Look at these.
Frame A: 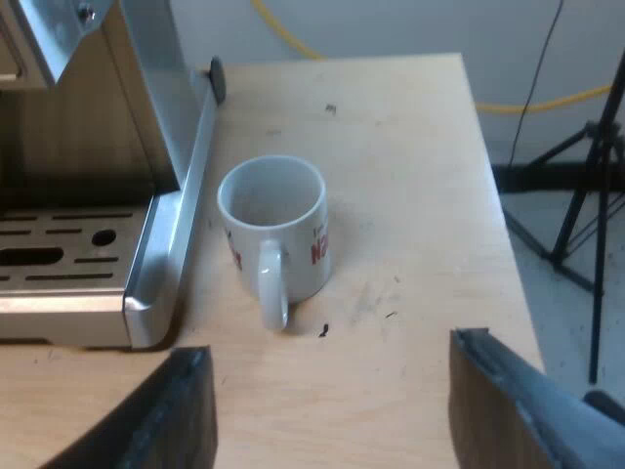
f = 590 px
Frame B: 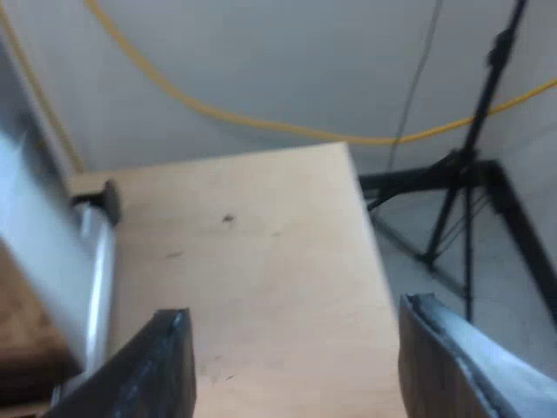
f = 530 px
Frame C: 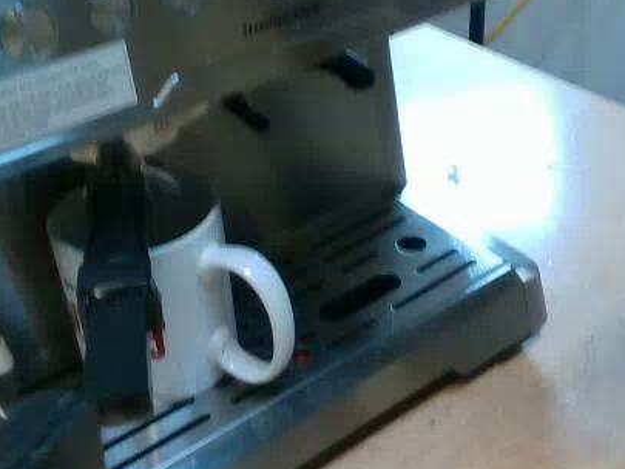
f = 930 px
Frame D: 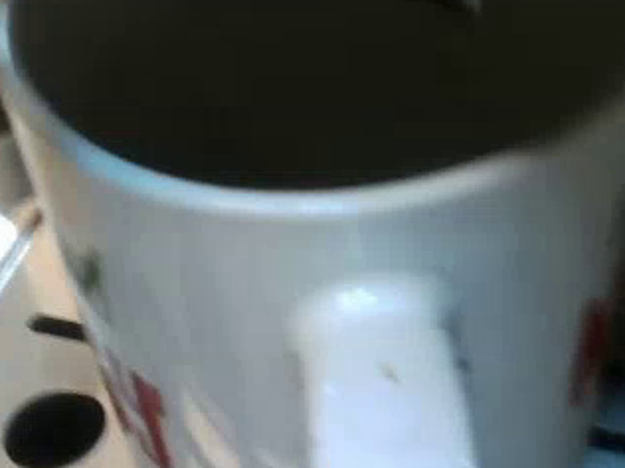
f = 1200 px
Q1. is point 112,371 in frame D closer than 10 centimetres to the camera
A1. No.

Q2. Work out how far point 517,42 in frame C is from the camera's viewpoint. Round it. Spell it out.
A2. One hundred seventy-three centimetres.

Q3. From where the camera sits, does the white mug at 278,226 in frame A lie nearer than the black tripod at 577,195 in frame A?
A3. Yes.

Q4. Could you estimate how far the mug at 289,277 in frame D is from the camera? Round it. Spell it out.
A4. Thirteen centimetres.

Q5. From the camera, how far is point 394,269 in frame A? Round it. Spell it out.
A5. Fifty-one centimetres.

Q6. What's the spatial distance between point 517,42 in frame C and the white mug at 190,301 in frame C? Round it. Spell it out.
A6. One hundred forty-two centimetres.

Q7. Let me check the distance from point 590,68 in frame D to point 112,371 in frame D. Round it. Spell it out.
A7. Eight centimetres.

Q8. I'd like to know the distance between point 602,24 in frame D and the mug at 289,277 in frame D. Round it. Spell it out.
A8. Five centimetres.

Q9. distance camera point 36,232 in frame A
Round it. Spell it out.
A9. Forty-nine centimetres.

